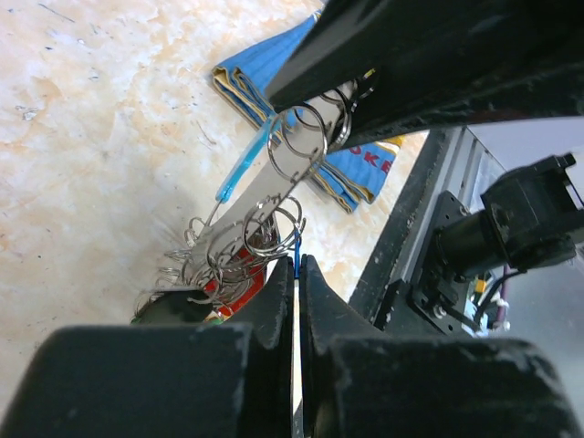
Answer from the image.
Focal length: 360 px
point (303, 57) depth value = 9.9 cm.
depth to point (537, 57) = 7.1 cm.
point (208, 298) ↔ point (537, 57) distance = 11.7 cm.
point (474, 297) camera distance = 41.4 cm.
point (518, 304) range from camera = 46.0 cm.
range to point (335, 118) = 10.3 cm.
